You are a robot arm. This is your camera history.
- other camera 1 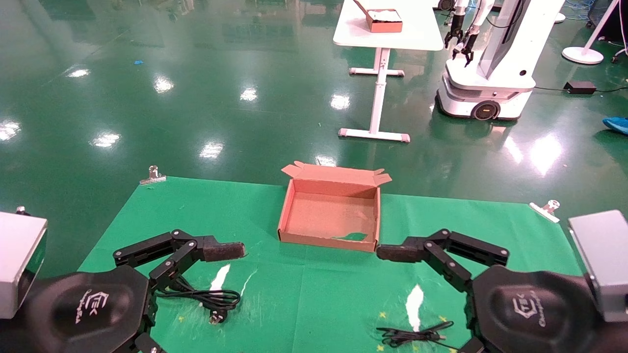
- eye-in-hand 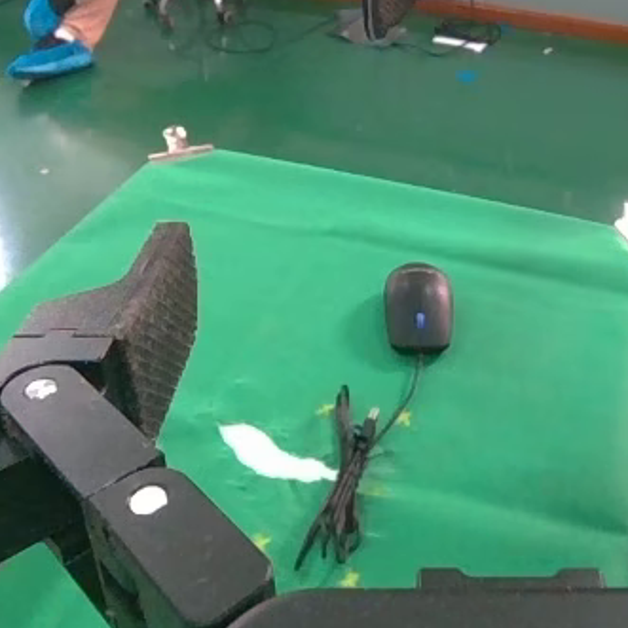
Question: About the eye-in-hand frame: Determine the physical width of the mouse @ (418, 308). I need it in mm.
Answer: 58

